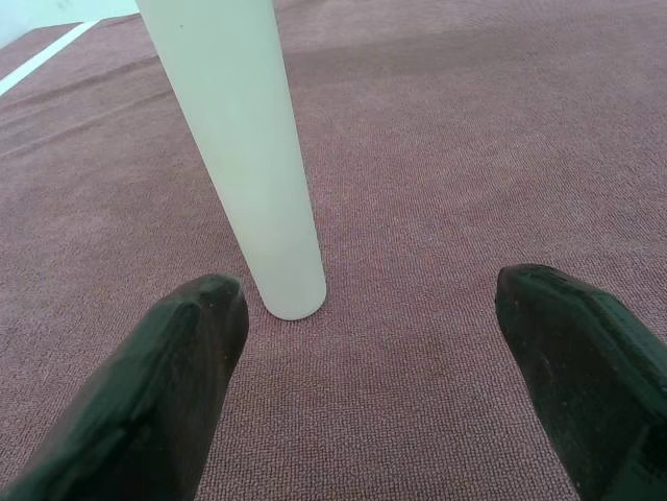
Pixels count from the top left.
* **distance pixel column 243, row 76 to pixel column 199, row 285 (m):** 0.062
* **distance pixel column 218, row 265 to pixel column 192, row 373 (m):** 0.154
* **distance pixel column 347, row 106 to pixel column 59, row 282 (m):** 0.228
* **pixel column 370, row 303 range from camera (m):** 0.189
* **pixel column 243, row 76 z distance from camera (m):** 0.116
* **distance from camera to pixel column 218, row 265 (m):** 0.220
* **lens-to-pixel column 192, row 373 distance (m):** 0.070
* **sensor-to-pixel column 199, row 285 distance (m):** 0.087
